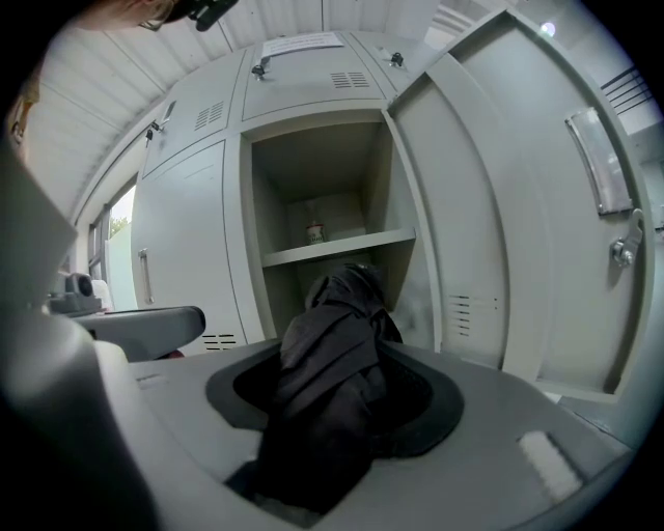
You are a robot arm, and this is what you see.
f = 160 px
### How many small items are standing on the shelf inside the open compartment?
There is one small item on the shelf.

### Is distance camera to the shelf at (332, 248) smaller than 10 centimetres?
no

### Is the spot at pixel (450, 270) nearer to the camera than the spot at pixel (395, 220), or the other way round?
the spot at pixel (450, 270)

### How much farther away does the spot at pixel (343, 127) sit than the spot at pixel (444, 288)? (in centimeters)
4.0 centimetres

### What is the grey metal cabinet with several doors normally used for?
Storing belongings

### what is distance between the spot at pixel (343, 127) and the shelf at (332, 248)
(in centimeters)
22.7 centimetres

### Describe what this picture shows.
A wide-angle view shows a dark piece of cloth in front of an open compartment in a grey metal locker unit, with a small item standing on its shelf.

